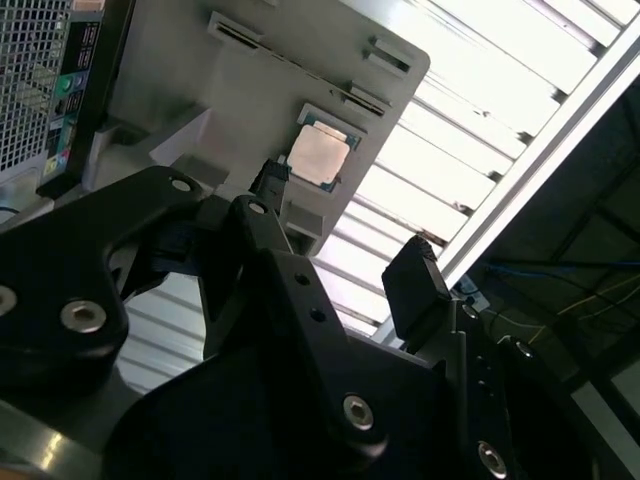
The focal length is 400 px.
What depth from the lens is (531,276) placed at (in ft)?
4.367

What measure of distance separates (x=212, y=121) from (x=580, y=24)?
297 mm

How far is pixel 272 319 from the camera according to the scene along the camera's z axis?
0.081 m

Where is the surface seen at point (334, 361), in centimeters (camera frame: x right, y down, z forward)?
(0.3, 2.2, 7.0)

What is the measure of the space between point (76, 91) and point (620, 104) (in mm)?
1288

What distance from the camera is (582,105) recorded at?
323 millimetres

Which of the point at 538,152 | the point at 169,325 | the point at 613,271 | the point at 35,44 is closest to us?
the point at 35,44

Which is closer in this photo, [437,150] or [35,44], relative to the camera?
[35,44]

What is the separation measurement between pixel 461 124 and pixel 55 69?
30.7cm

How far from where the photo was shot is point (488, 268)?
1.315 meters

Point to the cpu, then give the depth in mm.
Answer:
(320, 156), 328 mm

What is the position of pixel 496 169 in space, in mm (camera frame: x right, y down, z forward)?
(160, -61, 354)

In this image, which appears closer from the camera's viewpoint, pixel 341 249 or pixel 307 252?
pixel 307 252

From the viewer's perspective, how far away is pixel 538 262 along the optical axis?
50.88 inches

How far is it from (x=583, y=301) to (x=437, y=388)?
5.275 ft

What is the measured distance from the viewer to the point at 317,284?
8.8cm

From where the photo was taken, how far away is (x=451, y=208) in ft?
1.225

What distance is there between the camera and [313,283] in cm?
8.8
